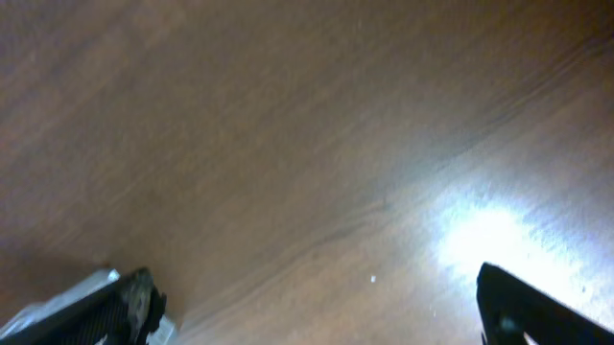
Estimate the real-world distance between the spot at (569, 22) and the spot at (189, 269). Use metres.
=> Somewhere around 0.471 m.
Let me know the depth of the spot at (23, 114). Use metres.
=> Looks like 0.311 m.
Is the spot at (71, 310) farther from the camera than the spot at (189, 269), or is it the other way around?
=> The more distant is the spot at (189, 269).
